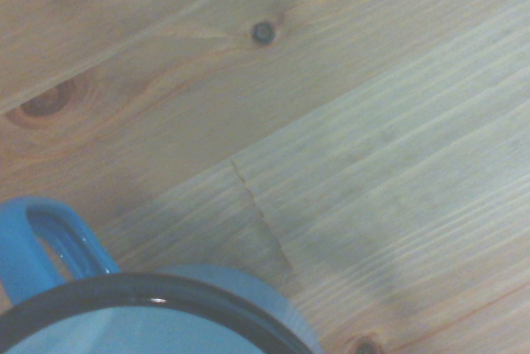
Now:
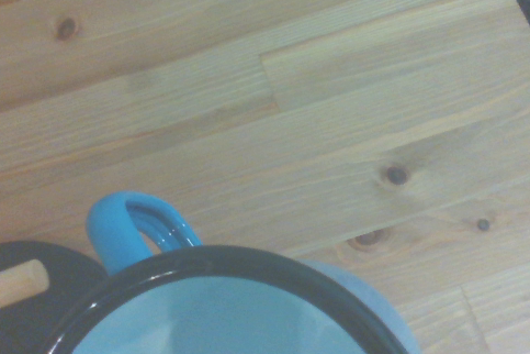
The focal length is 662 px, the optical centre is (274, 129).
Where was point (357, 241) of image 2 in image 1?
[25, 112]
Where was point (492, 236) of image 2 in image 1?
[282, 52]
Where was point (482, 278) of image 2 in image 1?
[269, 136]
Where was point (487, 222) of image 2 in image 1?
[271, 26]
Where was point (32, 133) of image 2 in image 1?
out of view
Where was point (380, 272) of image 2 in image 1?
[76, 162]
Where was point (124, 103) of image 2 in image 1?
out of view
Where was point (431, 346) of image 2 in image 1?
hidden
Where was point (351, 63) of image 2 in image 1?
out of view
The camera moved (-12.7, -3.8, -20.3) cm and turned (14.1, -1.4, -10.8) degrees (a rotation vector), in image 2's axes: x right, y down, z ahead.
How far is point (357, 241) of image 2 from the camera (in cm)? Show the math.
Match in image 1: (25, 112)
Lens distortion: small
Corrected for the turn = (25, 112) rotated by (-14.1, 1.4, 10.8) degrees = (32, 230)
Disparity in x = 32 - 357 = -325 px
Pixels from centre = 32 - 274 = -242 px
Depth = (focal length * move right - pixels from centre * move ahead) / disparity = (662 * (-12.7) - (-242) * (-20.3)) / (-325) = (-8407.4 - 4912.6) / (-325) = -13320 / (-325) = 41.0 cm
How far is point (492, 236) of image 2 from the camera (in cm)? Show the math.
Match in image 1: (282, 52)
Lens distortion: small
Corrected for the turn = (282, 52) rotated by (-14.1, 1.4, 10.8) degrees = (297, 219)
Disparity in x = 297 - 492 = -195 px
Pixels from centre = 297 - 274 = 23 px
Depth = (focal length * move right - pixels from centre * move ahead) / disparity = (662 * (-12.7) - 23 * (-20.3)) / (-195) = (-8407.4 - (-466.9)) / (-195) = -7940.5 / (-195) = 40.7 cm
